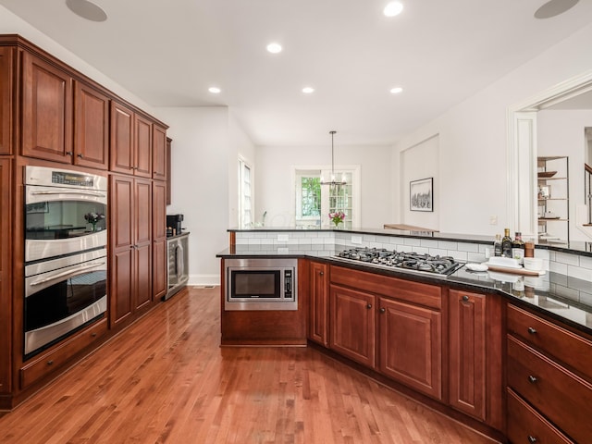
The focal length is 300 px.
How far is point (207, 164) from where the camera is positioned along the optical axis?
183 inches

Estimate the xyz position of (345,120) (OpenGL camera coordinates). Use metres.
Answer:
(0.88, 1.81, -5.36)

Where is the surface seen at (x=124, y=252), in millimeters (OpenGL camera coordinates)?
(-1708, -299, -2986)

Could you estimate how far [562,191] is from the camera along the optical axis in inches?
184

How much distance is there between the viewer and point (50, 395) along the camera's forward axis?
200cm

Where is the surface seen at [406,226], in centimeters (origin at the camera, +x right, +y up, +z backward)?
(239, -9, -649)

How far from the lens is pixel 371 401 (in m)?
1.93

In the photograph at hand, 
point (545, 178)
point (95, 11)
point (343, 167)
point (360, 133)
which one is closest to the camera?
point (95, 11)

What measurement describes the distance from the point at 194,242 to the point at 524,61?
475cm

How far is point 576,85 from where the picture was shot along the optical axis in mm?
2641

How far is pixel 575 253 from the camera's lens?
1.68 meters

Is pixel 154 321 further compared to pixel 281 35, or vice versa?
pixel 154 321

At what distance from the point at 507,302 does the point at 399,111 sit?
4051mm

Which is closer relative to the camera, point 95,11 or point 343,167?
point 95,11

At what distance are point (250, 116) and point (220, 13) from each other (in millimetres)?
2697

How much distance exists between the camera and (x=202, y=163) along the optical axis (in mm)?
4668

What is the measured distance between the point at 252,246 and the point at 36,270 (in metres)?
1.69

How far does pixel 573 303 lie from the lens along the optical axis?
1.31 meters

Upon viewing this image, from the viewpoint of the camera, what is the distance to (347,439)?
1.60m

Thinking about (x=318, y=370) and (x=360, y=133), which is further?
(x=360, y=133)

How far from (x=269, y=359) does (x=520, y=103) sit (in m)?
3.70

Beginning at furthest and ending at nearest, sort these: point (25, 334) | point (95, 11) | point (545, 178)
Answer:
1. point (545, 178)
2. point (95, 11)
3. point (25, 334)

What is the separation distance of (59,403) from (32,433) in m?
0.26
